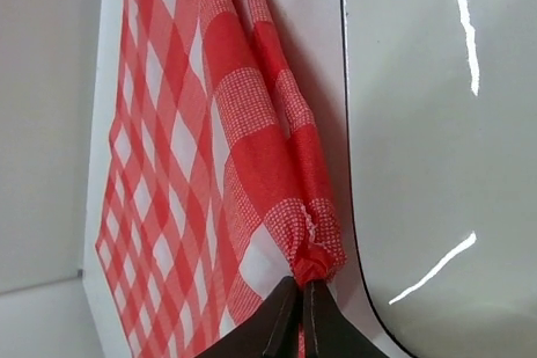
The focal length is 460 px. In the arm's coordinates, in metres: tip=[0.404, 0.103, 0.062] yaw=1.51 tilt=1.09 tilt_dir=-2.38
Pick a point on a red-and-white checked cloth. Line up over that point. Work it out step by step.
Red-and-white checked cloth: pixel (182, 180)
Going straight down, the gripper lands at: (387, 262)
Error right in the picture: about -0.158 m
Error up in the picture: about 0.017 m
Picture right, in the arm's axes = (cos(yaw), sin(yaw)) = (cos(1.51), sin(1.51)) = (0.061, 0.998)
Picture up, in the arm's axes = (-sin(yaw), cos(yaw)) = (-0.998, 0.061)
Move = error right * picture right + error up * picture up = -0.158 * (0.061, 0.998) + 0.017 * (-0.998, 0.061) = (-0.027, -0.157) m
Target = tip + move = (0.404, 0.103) + (-0.027, -0.157) = (0.377, -0.054) m
Length of the move = sqrt((-0.027)^2 + (-0.157)^2) = 0.159 m
Lined up to begin with (within 0.02 m)? 0.159 >= 0.02, so no
